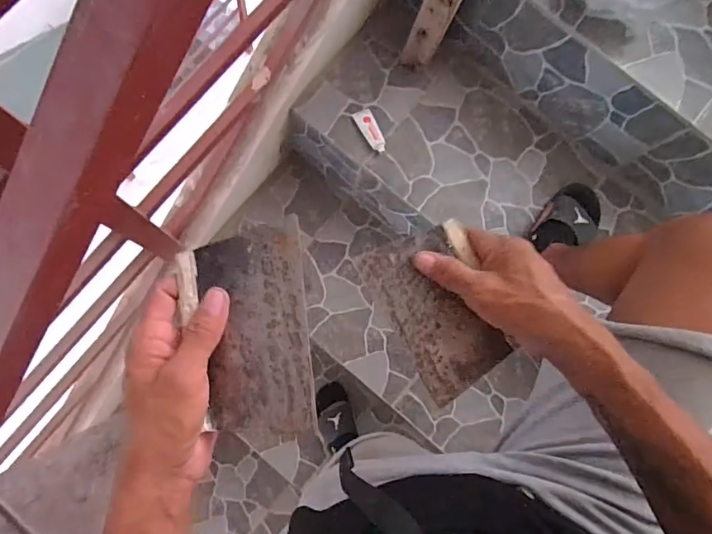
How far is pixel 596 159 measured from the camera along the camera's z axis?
3.131ft

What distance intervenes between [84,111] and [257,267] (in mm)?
144

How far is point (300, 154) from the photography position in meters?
1.100

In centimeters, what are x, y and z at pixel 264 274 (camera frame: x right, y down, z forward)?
(-6.1, 0.5, 31.7)

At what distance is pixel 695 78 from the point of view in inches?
30.37

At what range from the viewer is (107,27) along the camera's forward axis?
0.272 m

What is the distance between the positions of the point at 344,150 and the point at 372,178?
0.272 feet

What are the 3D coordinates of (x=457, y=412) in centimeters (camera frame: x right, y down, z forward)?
(23.0, 33.5, 111.6)

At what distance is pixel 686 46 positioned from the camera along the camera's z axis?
0.775 m

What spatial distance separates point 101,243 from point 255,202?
0.402m

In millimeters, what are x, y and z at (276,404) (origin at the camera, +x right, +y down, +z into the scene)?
(-50, 86, 298)

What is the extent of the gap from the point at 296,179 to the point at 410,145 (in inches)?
11.76

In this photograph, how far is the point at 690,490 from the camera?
31.4 centimetres

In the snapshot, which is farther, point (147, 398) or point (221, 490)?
point (221, 490)

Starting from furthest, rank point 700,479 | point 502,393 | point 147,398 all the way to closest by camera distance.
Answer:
1. point 502,393
2. point 700,479
3. point 147,398

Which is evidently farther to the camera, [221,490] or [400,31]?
[221,490]

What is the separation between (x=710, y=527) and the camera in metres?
0.311

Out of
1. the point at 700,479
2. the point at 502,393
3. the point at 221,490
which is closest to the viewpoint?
the point at 700,479

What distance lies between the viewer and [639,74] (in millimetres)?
781

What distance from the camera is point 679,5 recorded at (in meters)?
0.776

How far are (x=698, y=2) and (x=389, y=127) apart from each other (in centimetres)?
51.8

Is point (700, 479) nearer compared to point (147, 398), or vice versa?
point (147, 398)

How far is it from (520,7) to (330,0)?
31.7cm
